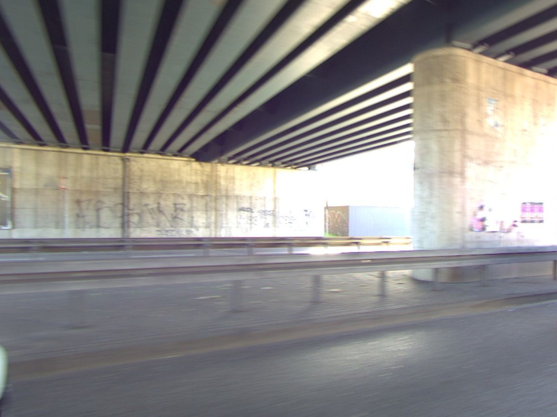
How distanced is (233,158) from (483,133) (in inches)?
970

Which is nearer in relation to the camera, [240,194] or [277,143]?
[277,143]

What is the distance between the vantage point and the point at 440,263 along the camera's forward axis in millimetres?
7470

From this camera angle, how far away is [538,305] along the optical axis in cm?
724

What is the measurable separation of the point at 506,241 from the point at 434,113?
335cm

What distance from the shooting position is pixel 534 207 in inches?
410

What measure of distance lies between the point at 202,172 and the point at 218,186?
52.1 inches

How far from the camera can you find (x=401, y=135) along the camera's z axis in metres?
22.2

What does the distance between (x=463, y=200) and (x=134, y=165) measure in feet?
65.5

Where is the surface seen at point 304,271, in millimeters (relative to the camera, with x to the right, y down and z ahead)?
(368, 847, 6045)

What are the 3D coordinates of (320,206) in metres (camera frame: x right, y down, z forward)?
(3.03, -0.17, 31.50)

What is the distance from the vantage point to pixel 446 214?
29.3 ft

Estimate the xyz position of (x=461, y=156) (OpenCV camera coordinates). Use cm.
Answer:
(382, -103, 903)

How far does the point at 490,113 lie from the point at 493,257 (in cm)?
326

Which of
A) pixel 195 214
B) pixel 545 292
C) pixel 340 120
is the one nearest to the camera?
pixel 545 292

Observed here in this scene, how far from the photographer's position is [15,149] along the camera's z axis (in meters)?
21.8

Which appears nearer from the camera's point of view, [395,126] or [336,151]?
[395,126]

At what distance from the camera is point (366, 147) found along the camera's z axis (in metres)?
24.8

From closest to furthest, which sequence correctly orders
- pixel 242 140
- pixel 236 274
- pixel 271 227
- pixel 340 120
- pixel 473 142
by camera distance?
pixel 236 274 < pixel 473 142 < pixel 340 120 < pixel 242 140 < pixel 271 227

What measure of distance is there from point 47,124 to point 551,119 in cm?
2221

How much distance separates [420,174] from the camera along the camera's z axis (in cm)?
914

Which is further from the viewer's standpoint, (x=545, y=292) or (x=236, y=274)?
(x=545, y=292)

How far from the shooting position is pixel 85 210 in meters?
23.4
